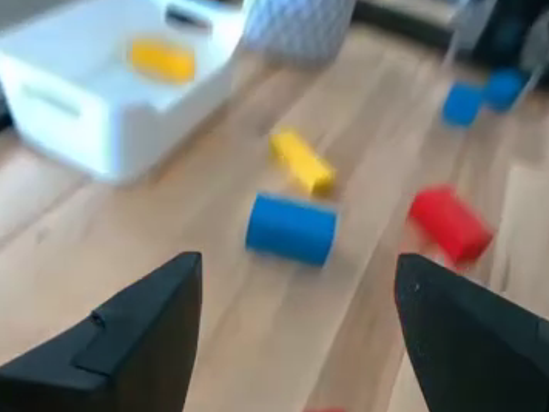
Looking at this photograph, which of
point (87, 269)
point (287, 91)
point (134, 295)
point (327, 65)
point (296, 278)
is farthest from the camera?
point (327, 65)

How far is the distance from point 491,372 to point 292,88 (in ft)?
1.662

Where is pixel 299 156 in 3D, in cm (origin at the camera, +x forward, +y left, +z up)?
(44.5, -2.2, 4.4)

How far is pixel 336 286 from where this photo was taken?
365mm

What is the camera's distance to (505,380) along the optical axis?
0.236ft

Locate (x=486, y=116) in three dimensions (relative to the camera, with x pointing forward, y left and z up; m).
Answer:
(0.581, -0.245, 0.104)

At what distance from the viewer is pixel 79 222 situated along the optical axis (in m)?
0.367

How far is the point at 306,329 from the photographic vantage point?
336 millimetres

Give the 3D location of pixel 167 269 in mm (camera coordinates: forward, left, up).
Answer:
(95, 20, -12)

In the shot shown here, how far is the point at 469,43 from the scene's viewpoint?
26.13 inches

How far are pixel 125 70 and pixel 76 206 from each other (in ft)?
0.660

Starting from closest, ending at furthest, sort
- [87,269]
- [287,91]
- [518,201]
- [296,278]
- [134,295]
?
[134,295], [87,269], [296,278], [518,201], [287,91]

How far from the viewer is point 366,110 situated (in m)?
0.549

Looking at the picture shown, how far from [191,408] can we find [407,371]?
13.9 cm

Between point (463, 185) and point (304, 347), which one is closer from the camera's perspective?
point (304, 347)

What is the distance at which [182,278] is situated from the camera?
0.089 metres

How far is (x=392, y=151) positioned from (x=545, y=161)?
0.172 m

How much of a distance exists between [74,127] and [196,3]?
0.195 m

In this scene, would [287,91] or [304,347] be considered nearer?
[304,347]

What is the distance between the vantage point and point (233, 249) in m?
0.373

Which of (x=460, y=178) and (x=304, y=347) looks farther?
(x=460, y=178)

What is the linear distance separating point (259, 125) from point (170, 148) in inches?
4.00

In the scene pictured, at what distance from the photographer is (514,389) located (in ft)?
0.230
